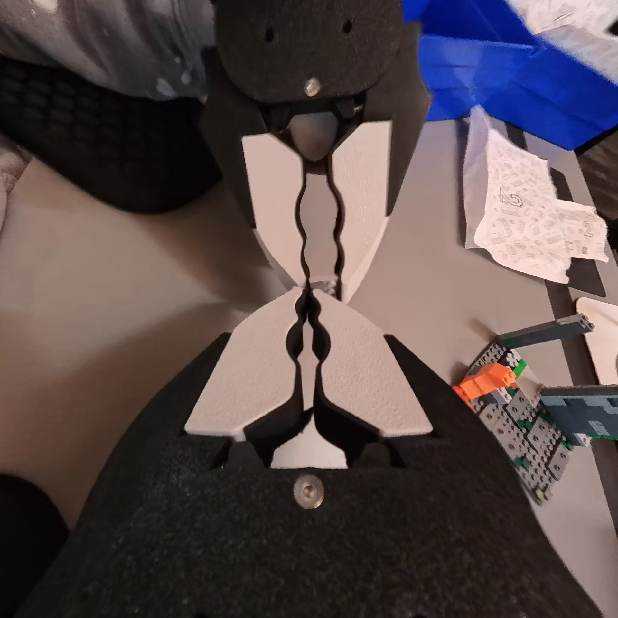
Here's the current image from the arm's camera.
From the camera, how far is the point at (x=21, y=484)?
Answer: approximately 136 millimetres
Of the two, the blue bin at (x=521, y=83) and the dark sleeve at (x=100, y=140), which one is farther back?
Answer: the blue bin
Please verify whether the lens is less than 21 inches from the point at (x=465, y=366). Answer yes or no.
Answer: yes
